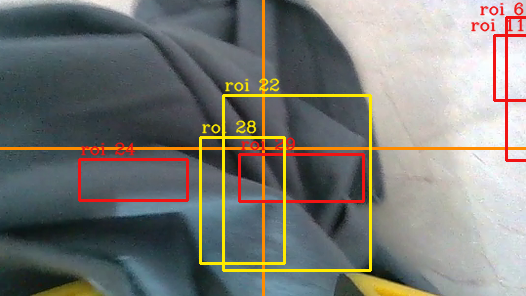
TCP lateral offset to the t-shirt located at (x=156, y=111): 2.0cm to the left
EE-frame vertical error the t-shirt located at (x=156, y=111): 3.2cm up
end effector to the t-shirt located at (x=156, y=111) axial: 4.0cm
